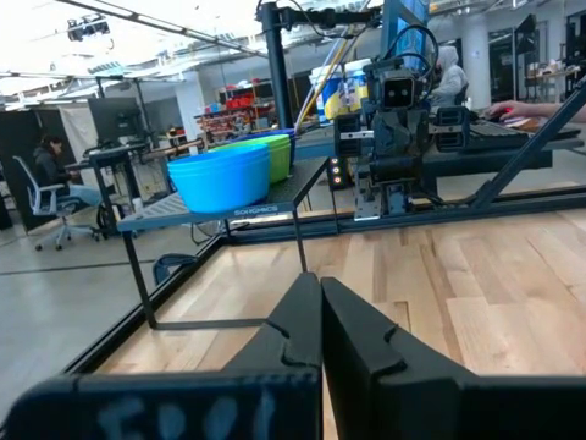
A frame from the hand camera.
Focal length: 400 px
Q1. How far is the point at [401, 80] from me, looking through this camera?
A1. 54 centimeters.

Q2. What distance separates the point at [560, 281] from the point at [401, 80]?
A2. 32 centimeters.

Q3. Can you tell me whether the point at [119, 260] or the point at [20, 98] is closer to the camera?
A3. The point at [119, 260].

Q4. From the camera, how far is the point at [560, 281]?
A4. 39 centimeters.

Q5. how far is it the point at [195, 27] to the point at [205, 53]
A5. 29 centimeters.

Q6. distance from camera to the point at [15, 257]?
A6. 417 centimeters.

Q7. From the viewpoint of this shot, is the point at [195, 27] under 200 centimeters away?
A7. No.

